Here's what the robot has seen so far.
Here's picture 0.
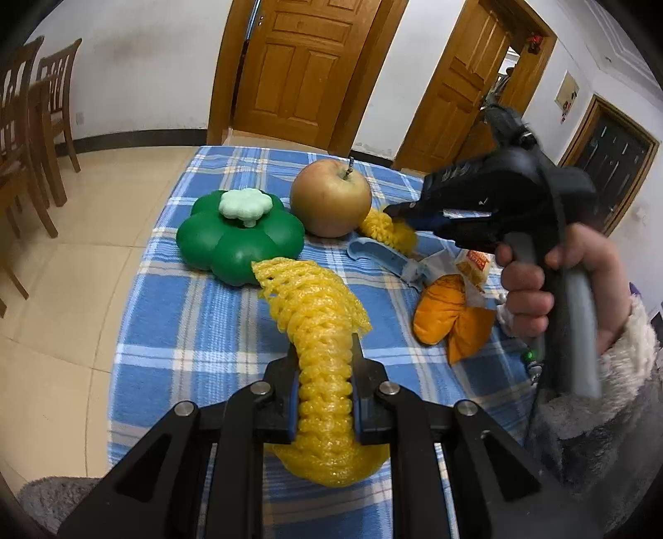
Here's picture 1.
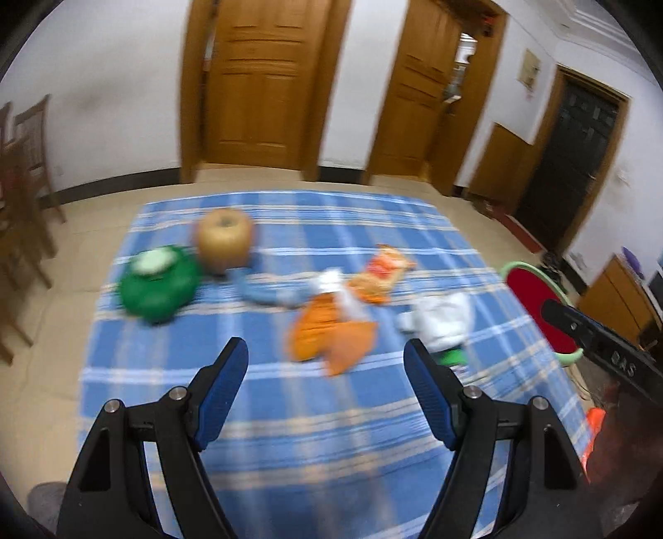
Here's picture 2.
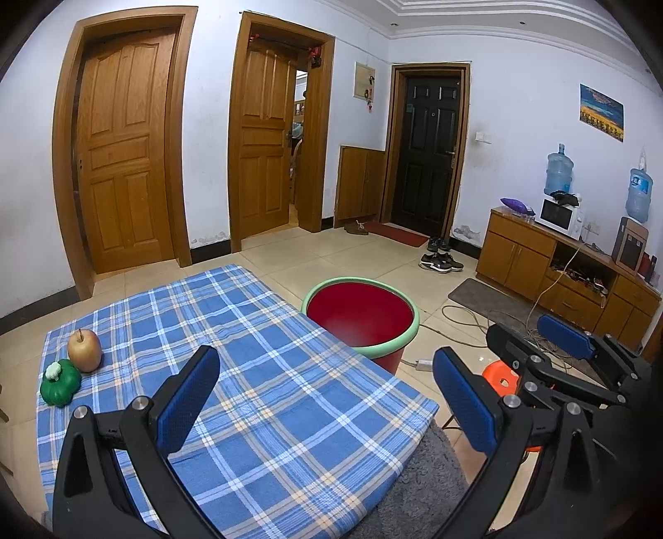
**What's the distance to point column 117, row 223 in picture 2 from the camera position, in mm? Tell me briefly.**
Depth: 1421 mm.

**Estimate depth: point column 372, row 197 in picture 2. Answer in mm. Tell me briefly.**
2858 mm or so.

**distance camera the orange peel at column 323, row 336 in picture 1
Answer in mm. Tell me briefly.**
About 193 mm.

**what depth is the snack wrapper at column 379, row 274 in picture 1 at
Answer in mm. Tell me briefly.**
Looks like 266 mm.

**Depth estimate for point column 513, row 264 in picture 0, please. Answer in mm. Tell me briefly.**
I'd say 126 mm.

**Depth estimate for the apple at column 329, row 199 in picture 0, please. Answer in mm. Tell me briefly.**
About 182 mm from the camera.

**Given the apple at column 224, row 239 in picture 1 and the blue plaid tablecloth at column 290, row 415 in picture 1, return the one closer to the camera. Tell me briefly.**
Closer: the blue plaid tablecloth

